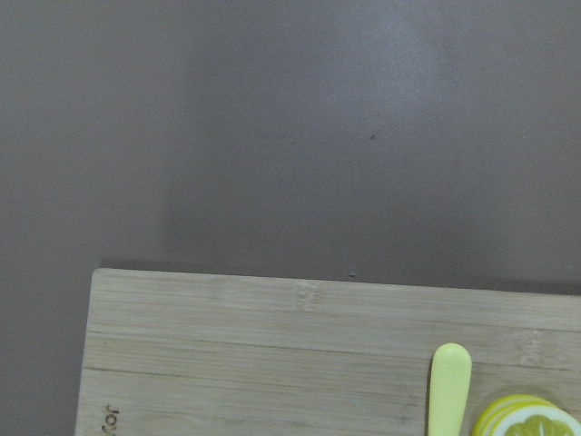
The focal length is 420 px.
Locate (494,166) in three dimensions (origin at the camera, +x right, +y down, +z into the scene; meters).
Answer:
(0.135, -0.033, 0.280)

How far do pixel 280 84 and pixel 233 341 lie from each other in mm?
181

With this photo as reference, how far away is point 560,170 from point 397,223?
0.111 meters

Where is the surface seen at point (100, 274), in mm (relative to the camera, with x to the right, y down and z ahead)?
(-130, 39, 284)

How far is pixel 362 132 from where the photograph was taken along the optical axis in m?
0.292

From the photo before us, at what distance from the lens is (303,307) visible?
266 mm

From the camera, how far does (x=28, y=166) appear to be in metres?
0.314

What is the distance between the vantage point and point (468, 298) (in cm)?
25.5

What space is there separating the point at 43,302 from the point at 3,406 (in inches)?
3.03

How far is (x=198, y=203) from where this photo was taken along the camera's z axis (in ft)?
0.978

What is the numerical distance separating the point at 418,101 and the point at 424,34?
0.163 ft

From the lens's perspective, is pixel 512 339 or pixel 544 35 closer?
pixel 512 339

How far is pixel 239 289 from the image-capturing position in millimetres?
273

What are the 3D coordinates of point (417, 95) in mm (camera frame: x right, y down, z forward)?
(87, -84, 291)

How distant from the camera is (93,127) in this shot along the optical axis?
1.028 feet

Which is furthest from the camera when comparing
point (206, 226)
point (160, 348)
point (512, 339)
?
point (206, 226)

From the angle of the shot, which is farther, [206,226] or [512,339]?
[206,226]

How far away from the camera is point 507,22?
11.47 inches

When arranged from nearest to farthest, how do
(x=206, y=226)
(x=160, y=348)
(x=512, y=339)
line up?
(x=512, y=339) < (x=160, y=348) < (x=206, y=226)

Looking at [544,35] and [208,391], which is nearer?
[208,391]

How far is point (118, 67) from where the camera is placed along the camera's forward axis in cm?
31.7

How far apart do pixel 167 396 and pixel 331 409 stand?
10.4 cm

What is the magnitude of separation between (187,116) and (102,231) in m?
0.103
